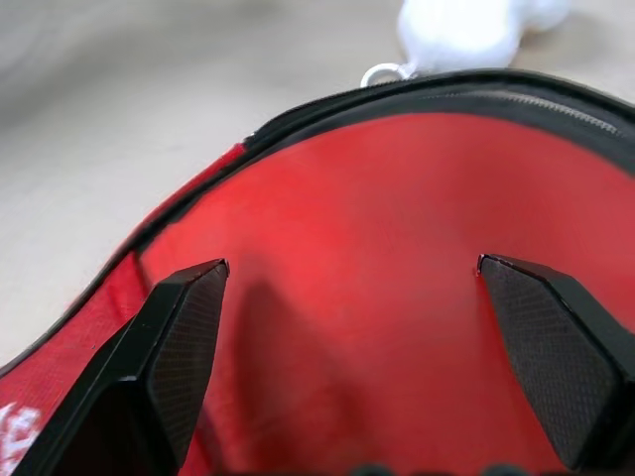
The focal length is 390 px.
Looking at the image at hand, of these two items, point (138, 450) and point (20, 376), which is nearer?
point (138, 450)

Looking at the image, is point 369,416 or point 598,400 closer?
point 598,400

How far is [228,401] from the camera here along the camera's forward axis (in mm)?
97

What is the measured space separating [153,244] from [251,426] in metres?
0.067

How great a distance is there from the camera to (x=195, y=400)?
7.6 centimetres

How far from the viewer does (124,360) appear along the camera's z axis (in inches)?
2.38

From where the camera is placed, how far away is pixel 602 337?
63mm

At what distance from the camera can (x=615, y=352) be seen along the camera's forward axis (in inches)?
2.37

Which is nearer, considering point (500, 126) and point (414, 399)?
point (414, 399)

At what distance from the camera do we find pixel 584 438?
64mm

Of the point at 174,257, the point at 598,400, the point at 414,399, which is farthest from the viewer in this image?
the point at 174,257

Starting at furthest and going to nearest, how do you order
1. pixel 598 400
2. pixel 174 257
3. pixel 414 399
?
pixel 174 257
pixel 414 399
pixel 598 400

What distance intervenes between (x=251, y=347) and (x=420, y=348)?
0.043 meters

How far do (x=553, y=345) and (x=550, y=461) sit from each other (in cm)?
2.6

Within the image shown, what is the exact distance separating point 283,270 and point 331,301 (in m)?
0.017

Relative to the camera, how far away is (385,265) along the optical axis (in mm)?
107

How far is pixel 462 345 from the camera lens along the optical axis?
9.3 cm

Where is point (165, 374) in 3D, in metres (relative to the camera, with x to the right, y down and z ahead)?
(-0.024, 0.022, 0.064)

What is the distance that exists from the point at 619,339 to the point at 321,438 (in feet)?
0.201

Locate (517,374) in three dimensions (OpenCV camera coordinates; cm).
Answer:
(4.3, 2.9, 8.1)

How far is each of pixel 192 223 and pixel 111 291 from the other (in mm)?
32

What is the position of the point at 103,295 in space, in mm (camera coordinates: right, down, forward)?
(-65, 18, 121)

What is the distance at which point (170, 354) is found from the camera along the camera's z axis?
6.6cm
